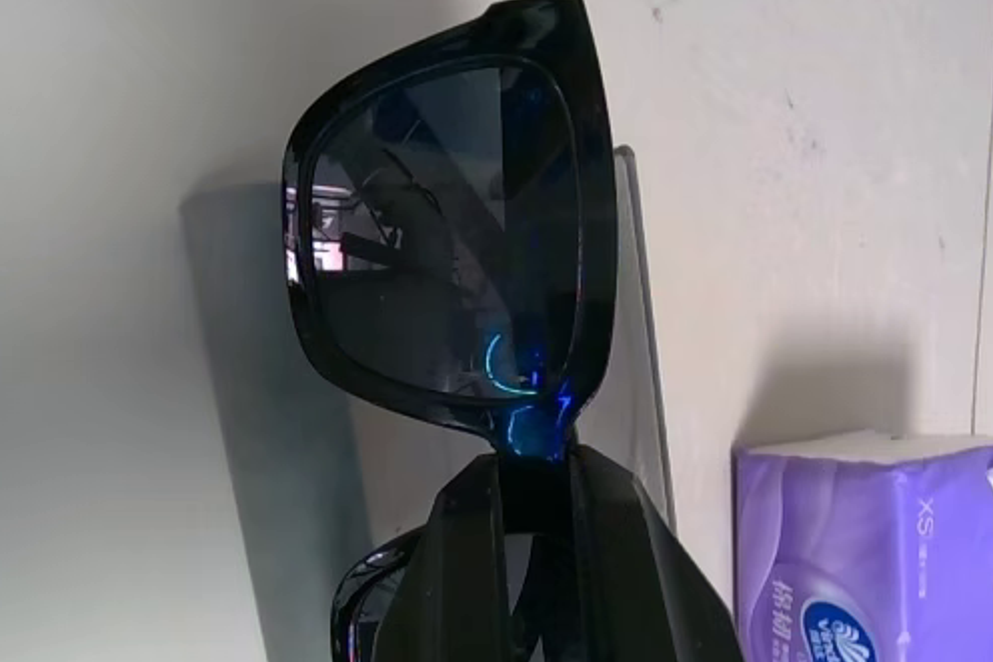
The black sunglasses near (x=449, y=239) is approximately 5 cm in width.
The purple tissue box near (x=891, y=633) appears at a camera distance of 22 cm.
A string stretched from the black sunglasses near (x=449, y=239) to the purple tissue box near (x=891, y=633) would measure 18 cm.
